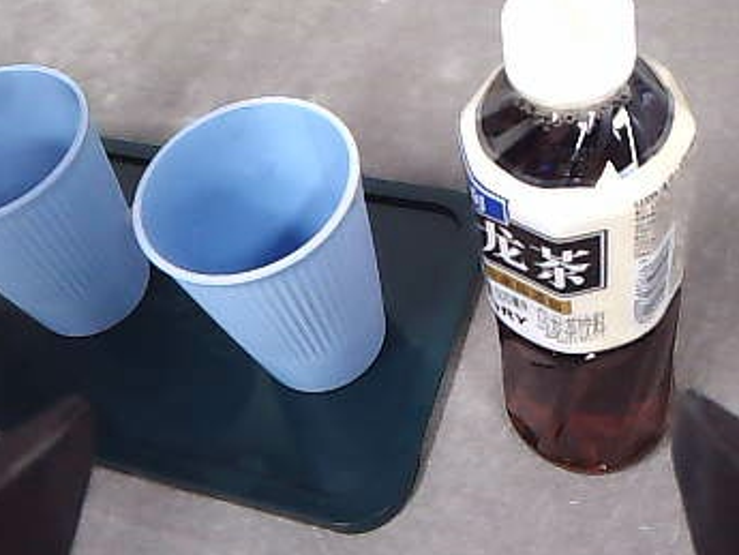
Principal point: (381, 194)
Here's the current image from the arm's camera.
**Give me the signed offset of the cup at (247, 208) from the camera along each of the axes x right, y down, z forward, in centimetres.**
[-5.5, 0.6, 39.5]

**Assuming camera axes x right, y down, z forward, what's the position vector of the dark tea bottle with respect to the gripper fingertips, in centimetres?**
[4.6, -4.4, 11.0]

